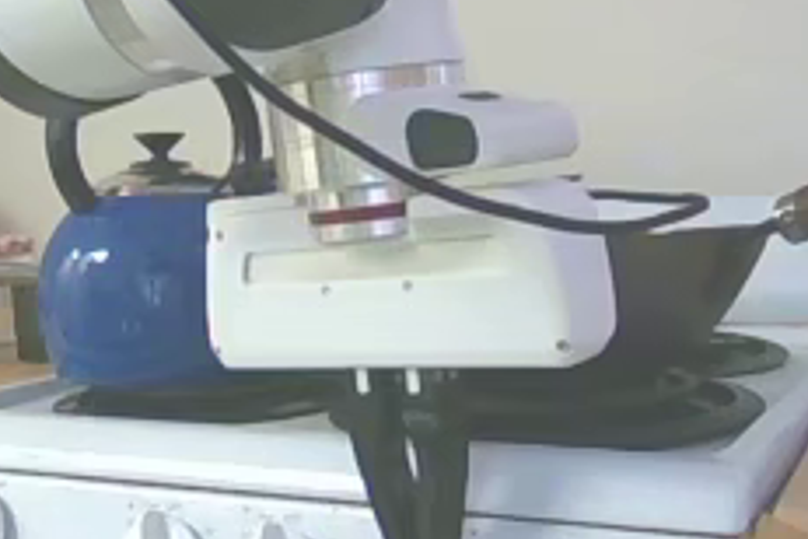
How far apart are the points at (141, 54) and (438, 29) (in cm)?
12.9
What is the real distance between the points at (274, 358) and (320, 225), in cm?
7.7
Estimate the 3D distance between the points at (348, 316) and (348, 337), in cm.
0.9
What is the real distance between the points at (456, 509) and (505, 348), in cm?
9.6
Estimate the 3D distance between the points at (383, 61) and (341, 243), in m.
0.09
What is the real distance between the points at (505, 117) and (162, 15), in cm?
13.7
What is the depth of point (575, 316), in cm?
52.8
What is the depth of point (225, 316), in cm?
64.8
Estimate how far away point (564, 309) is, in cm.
52.7
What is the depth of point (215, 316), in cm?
65.3
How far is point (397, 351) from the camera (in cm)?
58.5
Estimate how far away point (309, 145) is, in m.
0.56
